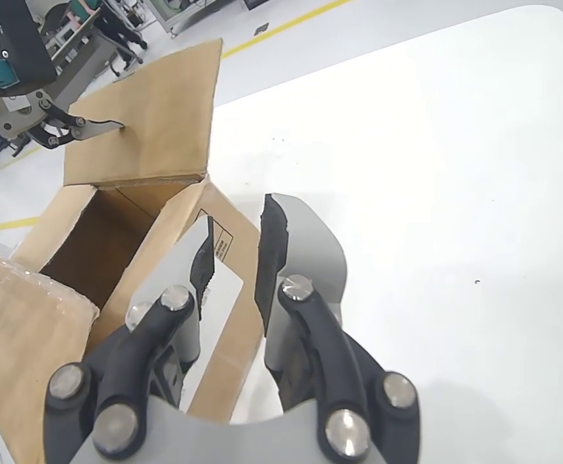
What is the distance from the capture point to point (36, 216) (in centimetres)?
246.0

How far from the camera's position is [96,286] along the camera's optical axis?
39.9 centimetres

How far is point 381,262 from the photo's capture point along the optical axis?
0.317 meters

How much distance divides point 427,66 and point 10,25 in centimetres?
46.1

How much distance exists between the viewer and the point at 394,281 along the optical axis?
0.302 meters

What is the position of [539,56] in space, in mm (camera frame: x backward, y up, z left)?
(-351, 198, -292)

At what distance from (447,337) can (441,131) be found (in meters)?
0.227

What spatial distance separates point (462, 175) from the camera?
0.324 metres

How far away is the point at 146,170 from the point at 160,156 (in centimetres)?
2.4

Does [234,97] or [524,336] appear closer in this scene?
[524,336]

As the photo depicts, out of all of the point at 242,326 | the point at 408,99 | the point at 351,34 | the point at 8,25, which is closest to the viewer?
the point at 8,25

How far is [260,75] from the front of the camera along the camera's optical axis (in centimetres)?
193.2

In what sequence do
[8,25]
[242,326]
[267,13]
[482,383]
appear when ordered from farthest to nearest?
[267,13] > [242,326] > [482,383] > [8,25]

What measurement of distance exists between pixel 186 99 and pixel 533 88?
1.197 ft

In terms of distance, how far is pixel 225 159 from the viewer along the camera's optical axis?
1.733ft

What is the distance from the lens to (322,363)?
71 millimetres

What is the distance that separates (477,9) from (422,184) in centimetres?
158.3

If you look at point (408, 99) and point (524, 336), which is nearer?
point (524, 336)

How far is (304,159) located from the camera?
1.448 feet

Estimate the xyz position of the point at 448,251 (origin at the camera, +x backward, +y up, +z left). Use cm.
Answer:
(-29.4, -1.7, -14.9)

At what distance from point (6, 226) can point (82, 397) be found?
380.1cm

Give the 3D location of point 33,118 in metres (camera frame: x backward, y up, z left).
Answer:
(-0.240, 0.102, 0.223)

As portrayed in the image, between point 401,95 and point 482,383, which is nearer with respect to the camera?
point 482,383
